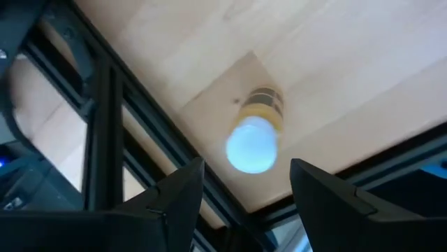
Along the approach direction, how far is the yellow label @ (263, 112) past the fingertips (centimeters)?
Still 3.7 centimeters.
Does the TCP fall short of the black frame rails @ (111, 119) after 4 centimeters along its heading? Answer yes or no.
yes
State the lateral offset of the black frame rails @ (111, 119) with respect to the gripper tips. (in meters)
From here, 0.102 meters left.
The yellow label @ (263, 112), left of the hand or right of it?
Hmm, right.
